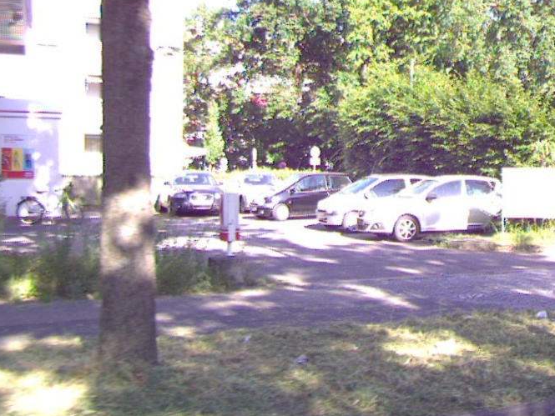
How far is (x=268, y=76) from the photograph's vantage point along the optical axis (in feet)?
220

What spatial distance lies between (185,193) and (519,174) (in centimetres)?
1276

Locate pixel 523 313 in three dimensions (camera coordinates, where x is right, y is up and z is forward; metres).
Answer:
(2.60, -1.07, 8.46)

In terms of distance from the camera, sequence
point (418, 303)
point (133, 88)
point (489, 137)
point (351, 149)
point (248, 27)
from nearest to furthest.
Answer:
point (133, 88), point (418, 303), point (489, 137), point (351, 149), point (248, 27)

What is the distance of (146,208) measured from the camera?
6.12 meters

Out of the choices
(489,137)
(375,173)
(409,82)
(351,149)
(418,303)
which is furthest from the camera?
(351,149)

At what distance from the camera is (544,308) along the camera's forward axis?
8615 millimetres

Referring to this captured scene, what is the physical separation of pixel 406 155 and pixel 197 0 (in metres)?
61.7

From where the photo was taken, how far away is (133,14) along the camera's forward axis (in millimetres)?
6001

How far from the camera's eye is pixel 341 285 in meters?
10.8

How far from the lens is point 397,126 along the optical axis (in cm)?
2365

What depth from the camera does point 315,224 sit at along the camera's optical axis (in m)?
20.7

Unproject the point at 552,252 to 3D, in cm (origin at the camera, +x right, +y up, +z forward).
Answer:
(518, -81, 1491)

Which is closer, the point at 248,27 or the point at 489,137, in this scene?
the point at 489,137

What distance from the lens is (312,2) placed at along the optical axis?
60.6 m

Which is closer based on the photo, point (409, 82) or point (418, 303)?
point (418, 303)

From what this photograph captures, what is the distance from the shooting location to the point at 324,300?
9.63m

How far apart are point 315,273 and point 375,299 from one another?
2467 millimetres

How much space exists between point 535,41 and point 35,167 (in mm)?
21408

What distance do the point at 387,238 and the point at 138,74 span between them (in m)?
12.0

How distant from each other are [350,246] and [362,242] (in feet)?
2.49

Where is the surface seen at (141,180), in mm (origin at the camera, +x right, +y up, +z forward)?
(-935, 194, 6087)

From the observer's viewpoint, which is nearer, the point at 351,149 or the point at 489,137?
the point at 489,137
